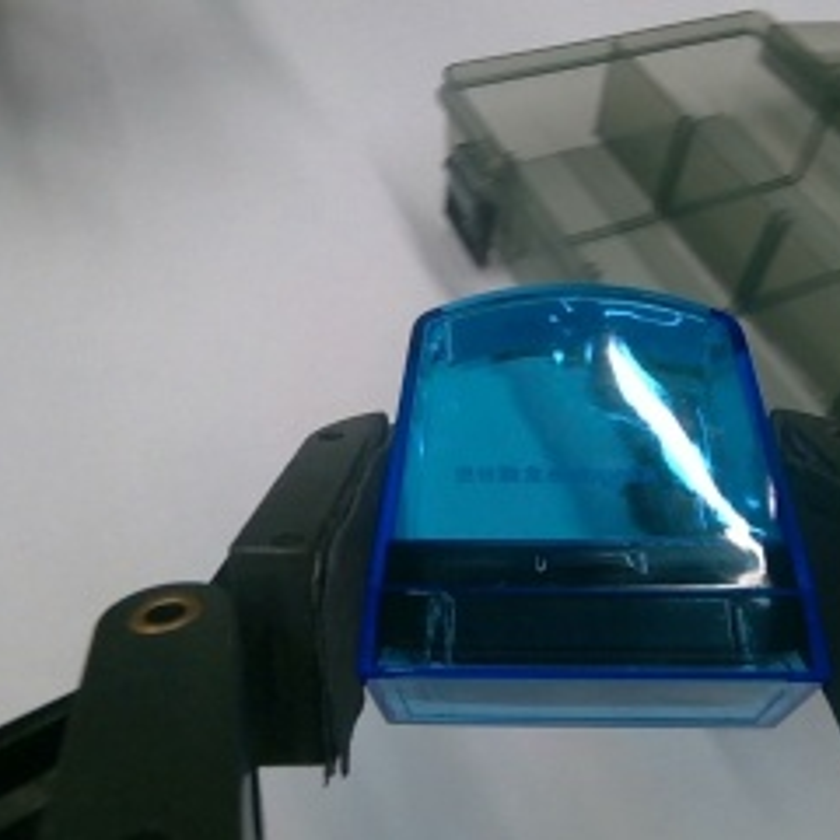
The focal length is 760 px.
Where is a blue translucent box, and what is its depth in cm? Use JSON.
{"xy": [593, 589], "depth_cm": 8.0}
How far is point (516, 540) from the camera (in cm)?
8.4
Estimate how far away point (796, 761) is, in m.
0.17
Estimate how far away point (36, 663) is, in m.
0.17
